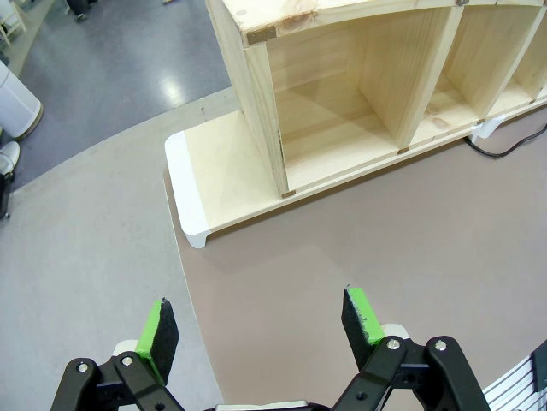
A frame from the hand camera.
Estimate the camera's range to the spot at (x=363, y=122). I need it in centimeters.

About 46.2 cm

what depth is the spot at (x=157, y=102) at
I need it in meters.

About 1.728 m

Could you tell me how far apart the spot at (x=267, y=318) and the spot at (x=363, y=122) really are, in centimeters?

About 33.3 cm

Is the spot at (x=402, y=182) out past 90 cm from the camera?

No

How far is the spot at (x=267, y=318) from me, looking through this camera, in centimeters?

About 43.5 cm

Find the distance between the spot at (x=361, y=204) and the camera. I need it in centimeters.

About 48.1 cm

